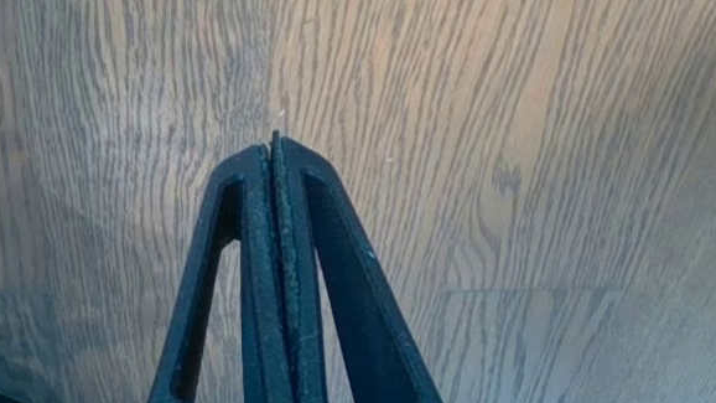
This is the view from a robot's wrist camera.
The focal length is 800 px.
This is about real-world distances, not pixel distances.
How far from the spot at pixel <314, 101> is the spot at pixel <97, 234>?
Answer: 146mm
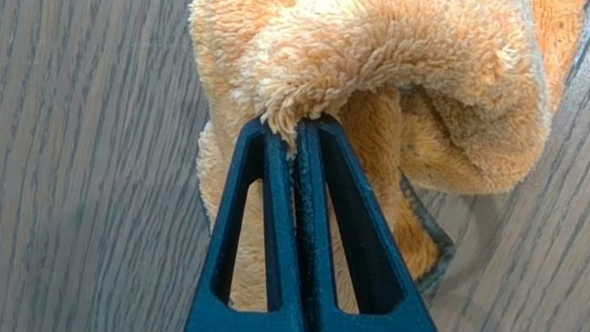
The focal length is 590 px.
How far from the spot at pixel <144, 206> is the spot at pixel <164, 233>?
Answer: 14mm
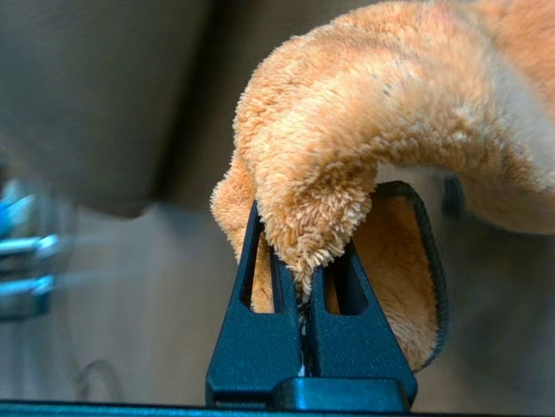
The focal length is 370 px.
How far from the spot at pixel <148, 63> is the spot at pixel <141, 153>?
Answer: 99mm
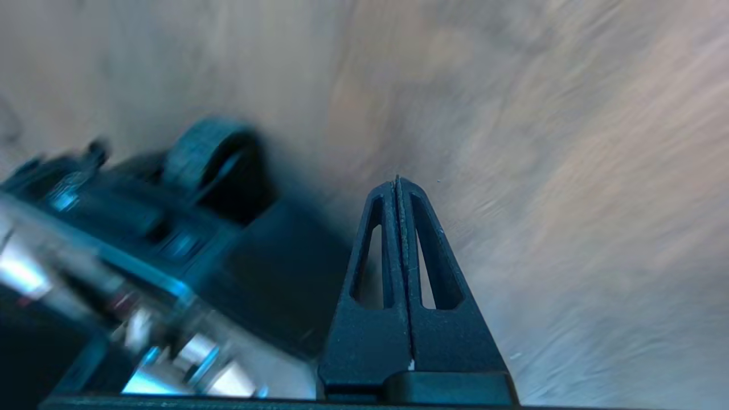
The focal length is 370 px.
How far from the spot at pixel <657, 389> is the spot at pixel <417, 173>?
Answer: 450mm
